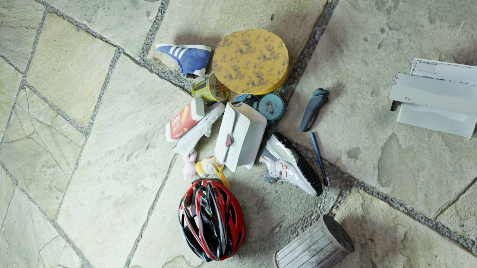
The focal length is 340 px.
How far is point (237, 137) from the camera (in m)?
1.050
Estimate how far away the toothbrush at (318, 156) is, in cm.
102.3
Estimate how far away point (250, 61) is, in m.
1.014
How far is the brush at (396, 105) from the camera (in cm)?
86.3
